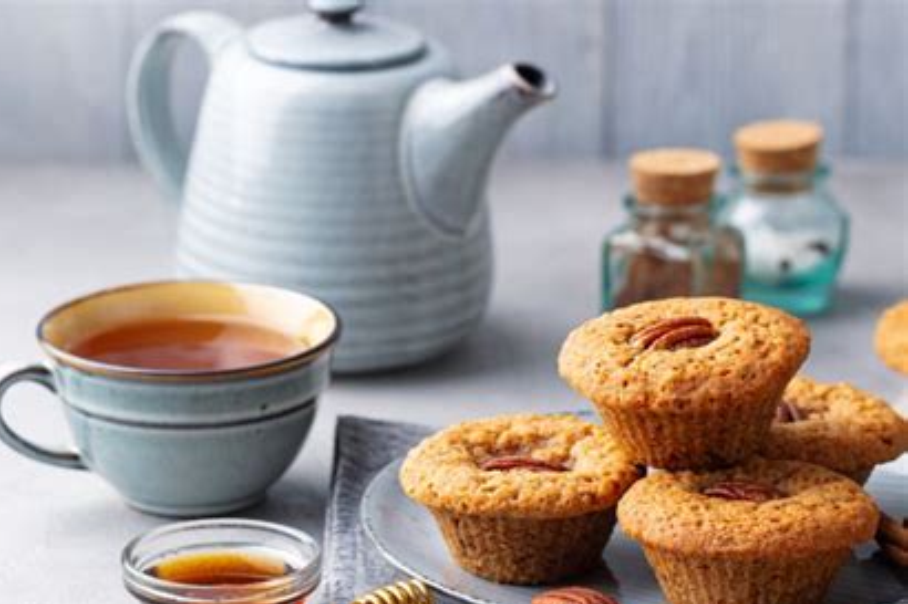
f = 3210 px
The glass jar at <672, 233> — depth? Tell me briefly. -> 4.2ft, roughly.
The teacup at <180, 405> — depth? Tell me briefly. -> 3.6ft, roughly.
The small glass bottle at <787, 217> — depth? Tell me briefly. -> 4.4ft, roughly.
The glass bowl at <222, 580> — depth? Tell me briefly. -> 3.4ft, roughly.
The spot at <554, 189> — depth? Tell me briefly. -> 5.1ft, roughly.
